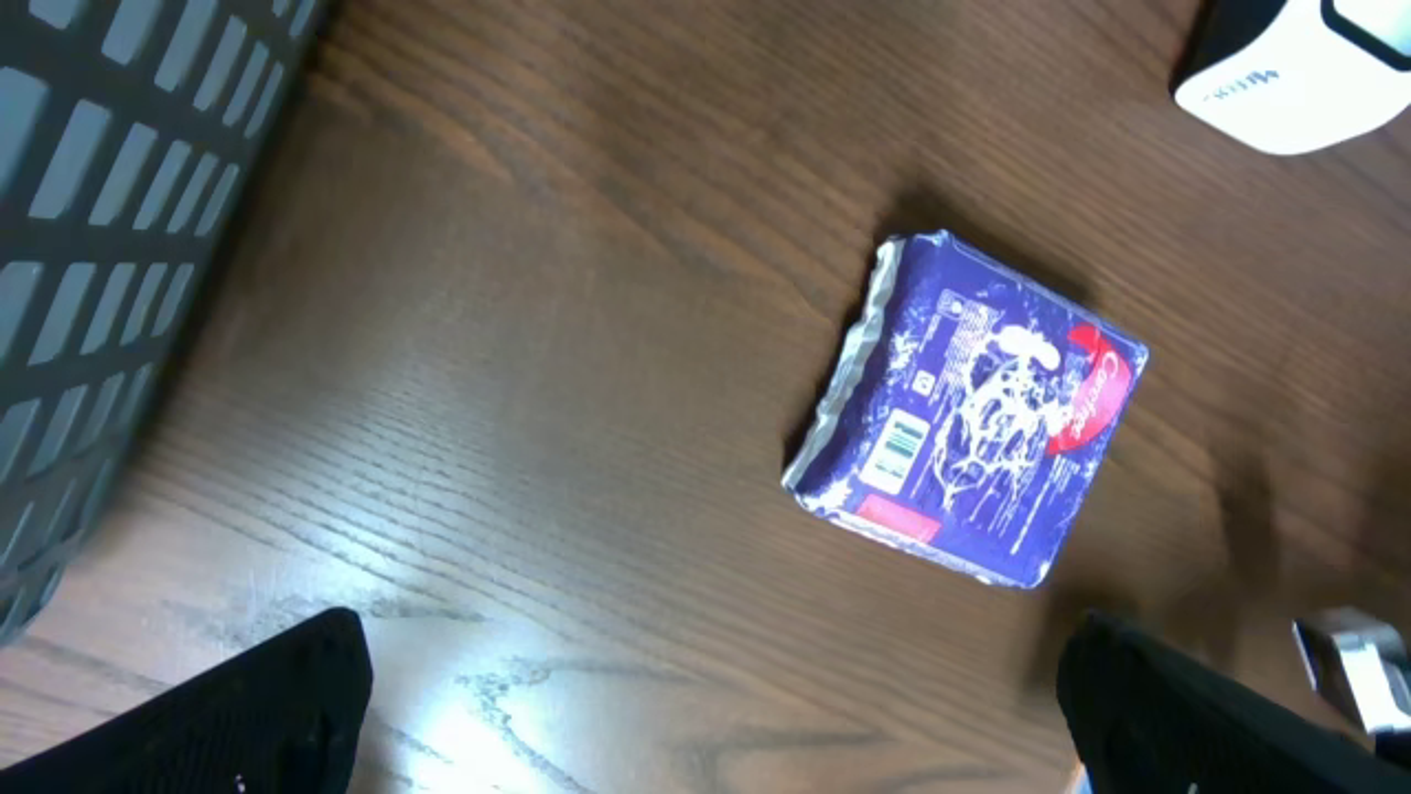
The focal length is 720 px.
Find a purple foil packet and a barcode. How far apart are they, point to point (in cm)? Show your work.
Purple foil packet: at (982, 384), depth ≈ 30.0 cm
Barcode: at (894, 455), depth ≈ 29.6 cm
Difference across the image ≈ 4.8 cm
Depth difference = 30.0 - 29.6 = 0.4 cm
Total distance = √(difference across the image² + depth difference²) = √(4.8² + 0.4²) = 4.8 cm
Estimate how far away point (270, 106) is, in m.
0.24
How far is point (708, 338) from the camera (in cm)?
32.8
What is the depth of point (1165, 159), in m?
0.37
